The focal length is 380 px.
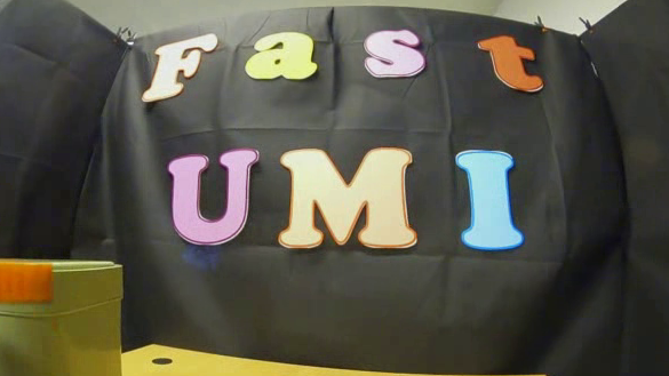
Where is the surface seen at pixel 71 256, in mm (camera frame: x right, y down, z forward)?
(-901, 203, 1060)

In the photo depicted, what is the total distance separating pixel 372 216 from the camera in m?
0.982

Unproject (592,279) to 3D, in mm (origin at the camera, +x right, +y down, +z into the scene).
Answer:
(721, 201, 838)

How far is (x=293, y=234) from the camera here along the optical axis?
100.1cm

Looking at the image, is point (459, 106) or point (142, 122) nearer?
point (459, 106)

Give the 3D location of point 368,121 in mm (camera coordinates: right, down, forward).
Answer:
(101, -223, 1082)

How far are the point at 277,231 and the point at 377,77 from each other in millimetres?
625

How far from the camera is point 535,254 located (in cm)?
88.3

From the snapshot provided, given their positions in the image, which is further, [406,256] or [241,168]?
[241,168]

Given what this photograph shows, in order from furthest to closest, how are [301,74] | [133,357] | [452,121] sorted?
[301,74], [452,121], [133,357]

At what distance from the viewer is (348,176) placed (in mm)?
1031

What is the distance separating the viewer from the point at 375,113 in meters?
1.089

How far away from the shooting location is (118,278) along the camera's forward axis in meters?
0.376

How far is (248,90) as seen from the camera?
120.8 centimetres

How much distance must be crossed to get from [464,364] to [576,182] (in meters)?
0.659

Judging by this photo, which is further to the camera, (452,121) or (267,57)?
(267,57)

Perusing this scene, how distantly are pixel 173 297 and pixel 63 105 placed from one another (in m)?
0.925

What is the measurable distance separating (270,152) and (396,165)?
1.177ft

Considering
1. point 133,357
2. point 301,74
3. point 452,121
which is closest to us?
point 133,357

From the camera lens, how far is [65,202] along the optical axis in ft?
3.605

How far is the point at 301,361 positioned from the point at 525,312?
620mm

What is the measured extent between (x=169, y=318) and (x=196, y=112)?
2.558 feet

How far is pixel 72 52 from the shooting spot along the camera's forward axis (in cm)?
114.2
